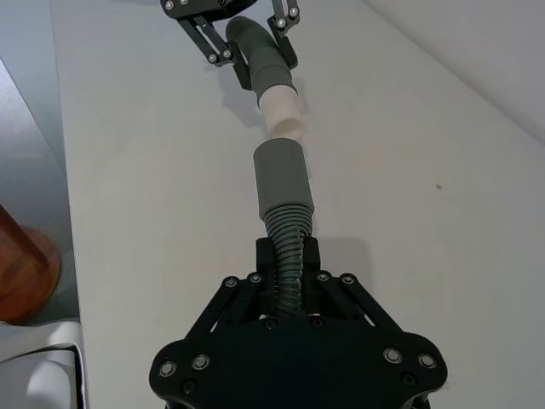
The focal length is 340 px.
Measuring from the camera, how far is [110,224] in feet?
0.839

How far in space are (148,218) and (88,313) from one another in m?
0.078

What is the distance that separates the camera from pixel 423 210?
0.951ft

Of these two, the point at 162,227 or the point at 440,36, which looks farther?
the point at 440,36

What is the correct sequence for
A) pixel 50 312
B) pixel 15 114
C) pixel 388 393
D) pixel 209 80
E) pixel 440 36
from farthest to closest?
1. pixel 15 114
2. pixel 50 312
3. pixel 440 36
4. pixel 209 80
5. pixel 388 393

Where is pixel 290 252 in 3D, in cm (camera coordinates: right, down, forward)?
(0.8, 2.4, 16.5)

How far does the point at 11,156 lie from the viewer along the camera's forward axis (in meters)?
1.177

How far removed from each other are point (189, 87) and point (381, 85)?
0.220m

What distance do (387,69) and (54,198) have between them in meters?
1.077

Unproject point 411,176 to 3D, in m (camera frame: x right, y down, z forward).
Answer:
(0.128, -0.026, 0.311)

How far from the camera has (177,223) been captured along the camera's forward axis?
260 millimetres

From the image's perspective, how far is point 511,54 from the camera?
36.7 centimetres

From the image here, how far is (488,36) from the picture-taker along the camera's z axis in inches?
15.02

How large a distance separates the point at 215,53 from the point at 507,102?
1.115ft

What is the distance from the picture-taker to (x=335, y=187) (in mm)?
306

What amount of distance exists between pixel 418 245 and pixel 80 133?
31.8cm

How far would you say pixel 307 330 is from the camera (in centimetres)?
11.5

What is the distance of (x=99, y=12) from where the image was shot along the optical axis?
445mm

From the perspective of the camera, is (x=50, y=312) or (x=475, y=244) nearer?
(x=475, y=244)

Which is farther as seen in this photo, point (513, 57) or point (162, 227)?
point (513, 57)

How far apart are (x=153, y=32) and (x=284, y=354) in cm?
43.6

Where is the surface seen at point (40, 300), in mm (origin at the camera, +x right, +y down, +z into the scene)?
(-581, 239, 824)

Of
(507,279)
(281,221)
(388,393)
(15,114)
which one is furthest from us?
(15,114)
